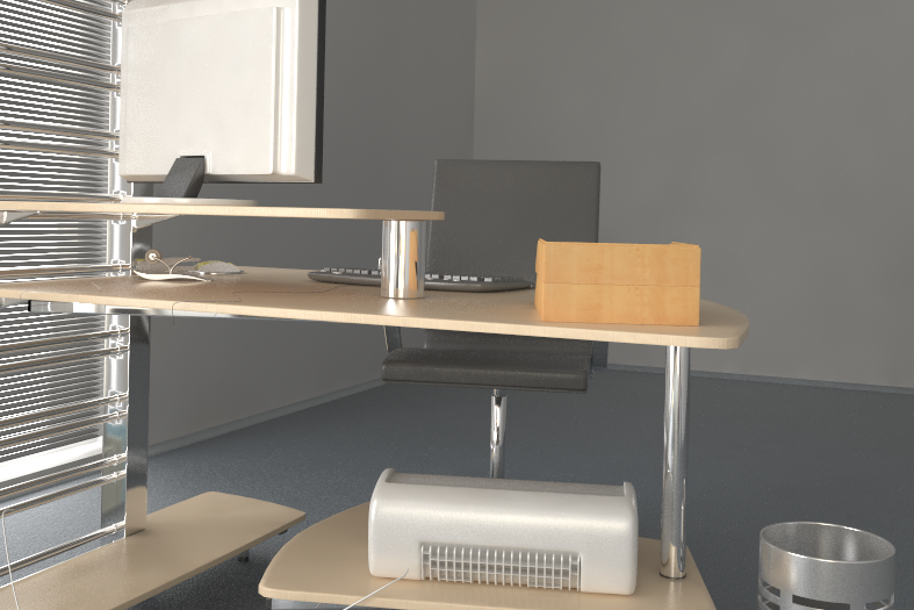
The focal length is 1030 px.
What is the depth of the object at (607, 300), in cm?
164.2
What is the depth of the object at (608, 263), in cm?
164.2
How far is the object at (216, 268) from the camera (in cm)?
246.1
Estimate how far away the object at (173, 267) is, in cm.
227.4
